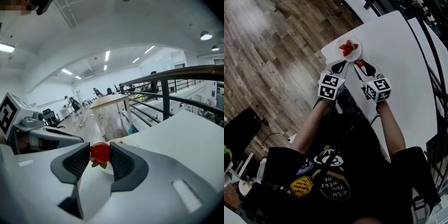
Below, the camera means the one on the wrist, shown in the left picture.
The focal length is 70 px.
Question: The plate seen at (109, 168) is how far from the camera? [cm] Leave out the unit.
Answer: 18.0

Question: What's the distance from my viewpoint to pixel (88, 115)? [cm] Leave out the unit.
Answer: 345.3

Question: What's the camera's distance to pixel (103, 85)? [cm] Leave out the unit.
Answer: 551.3

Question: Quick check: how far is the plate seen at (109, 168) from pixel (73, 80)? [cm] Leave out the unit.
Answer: 668.7

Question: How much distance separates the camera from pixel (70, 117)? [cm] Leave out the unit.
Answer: 407.0

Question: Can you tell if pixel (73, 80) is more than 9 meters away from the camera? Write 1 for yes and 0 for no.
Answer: 0

